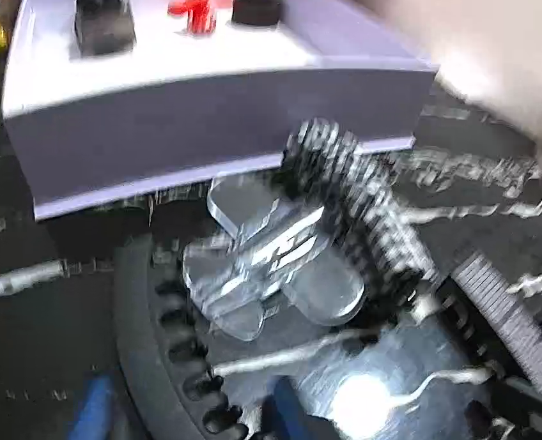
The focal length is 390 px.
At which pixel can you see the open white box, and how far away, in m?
(199, 105), 0.160 m

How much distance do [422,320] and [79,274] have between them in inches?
5.82

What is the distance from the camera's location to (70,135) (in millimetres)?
141

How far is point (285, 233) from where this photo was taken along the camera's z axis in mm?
150

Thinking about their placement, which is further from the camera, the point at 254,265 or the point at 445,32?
the point at 445,32

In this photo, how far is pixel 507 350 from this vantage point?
140 millimetres

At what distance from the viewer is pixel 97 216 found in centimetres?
16.7

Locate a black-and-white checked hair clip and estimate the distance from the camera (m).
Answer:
[365, 207], 0.146 m

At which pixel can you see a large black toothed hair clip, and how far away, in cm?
(179, 360), 11.8 cm

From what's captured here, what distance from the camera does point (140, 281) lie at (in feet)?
0.419

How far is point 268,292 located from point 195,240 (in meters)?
0.040

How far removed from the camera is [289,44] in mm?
314

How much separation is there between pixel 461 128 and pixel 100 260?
0.909ft

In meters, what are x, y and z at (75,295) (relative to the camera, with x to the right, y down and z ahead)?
(-0.076, 0.029, 0.139)

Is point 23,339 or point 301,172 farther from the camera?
point 301,172

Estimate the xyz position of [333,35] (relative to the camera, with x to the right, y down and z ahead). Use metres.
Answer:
(0.054, -0.143, 0.279)

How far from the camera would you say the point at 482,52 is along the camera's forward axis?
0.955 feet

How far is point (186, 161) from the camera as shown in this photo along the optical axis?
18.1cm

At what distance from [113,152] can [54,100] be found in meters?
0.037
